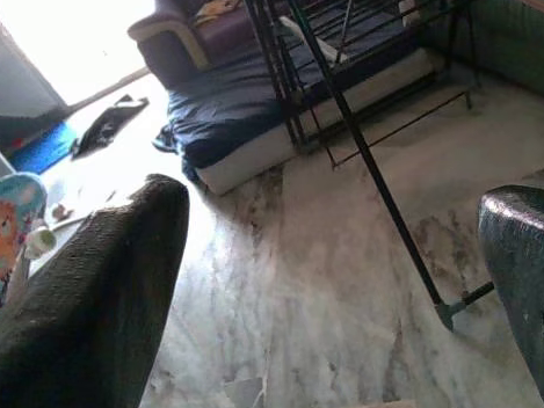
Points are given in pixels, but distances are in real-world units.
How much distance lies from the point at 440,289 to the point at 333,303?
0.239 metres

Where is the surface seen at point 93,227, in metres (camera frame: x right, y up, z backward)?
(-0.028, -0.004, -0.075)

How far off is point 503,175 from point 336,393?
671 mm

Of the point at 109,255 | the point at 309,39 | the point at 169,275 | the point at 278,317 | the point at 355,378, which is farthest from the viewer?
the point at 278,317

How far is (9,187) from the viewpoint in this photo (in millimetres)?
1416

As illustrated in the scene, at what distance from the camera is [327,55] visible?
86.3 centimetres

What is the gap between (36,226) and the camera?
1.271 meters

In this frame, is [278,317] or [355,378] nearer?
[355,378]

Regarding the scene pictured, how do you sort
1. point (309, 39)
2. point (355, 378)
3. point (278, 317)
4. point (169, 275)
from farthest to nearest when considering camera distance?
point (278, 317)
point (355, 378)
point (309, 39)
point (169, 275)

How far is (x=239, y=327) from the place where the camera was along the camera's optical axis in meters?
1.143

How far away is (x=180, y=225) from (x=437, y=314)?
37.98 inches

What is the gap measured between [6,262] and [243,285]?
26.27 inches

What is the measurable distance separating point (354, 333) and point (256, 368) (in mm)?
224

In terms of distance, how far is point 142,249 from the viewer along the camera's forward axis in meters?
0.078

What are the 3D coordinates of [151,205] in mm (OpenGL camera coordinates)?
(-21, 0, -85)

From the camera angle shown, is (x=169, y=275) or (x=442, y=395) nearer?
(x=169, y=275)

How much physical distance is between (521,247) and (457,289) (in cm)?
98.5

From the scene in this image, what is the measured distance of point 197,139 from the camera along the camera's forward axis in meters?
1.432

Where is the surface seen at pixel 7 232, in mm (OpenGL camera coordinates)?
(-738, -77, -1376)

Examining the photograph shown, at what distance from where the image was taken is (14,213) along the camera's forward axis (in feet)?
4.545

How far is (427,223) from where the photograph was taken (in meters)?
1.144

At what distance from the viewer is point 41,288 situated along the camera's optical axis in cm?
6.4
